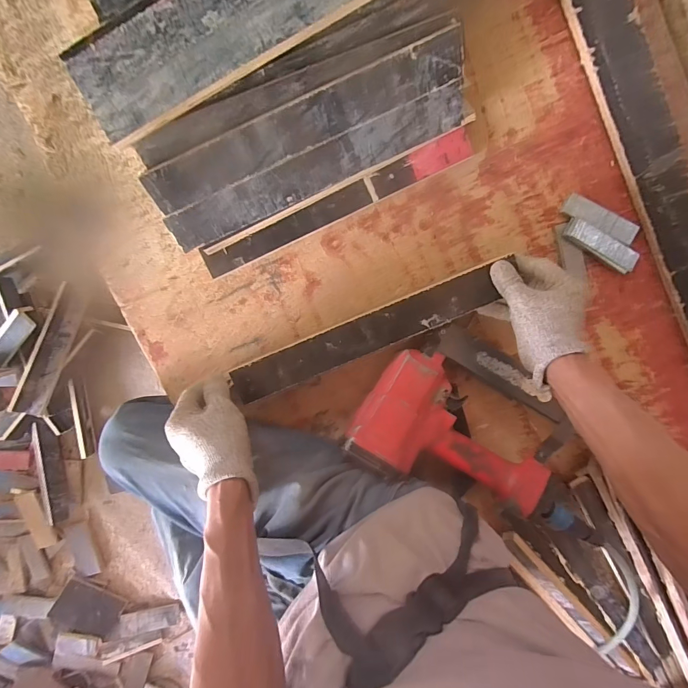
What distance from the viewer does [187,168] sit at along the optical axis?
1.339ft

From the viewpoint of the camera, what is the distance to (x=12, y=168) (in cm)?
108.5

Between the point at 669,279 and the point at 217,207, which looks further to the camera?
the point at 669,279

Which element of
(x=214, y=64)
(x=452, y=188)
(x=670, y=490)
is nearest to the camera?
(x=670, y=490)

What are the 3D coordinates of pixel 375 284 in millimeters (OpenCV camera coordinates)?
(44, -82, 510)

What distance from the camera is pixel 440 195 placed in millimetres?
489

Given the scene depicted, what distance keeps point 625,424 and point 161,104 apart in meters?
0.53

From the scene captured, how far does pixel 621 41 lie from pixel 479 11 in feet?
0.56

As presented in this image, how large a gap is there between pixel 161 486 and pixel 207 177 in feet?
1.23

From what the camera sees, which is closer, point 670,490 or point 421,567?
point 670,490

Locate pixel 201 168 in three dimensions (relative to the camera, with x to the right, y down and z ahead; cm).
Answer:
(-15.7, -19.4, 41.1)

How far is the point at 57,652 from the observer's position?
3.963 ft

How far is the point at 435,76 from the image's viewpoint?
399 mm

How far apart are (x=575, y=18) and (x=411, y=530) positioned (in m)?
0.63

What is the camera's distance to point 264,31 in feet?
1.20

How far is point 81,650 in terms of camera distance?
1231 millimetres

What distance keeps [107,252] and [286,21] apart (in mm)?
354

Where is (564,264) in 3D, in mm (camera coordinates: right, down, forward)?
(296, -106, 498)

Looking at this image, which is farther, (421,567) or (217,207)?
(217,207)

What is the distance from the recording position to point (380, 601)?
35.0cm

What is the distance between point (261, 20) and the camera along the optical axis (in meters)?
0.36

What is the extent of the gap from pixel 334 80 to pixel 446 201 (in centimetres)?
19.7

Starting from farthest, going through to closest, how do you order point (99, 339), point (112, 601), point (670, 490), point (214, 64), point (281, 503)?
1. point (112, 601)
2. point (99, 339)
3. point (281, 503)
4. point (214, 64)
5. point (670, 490)
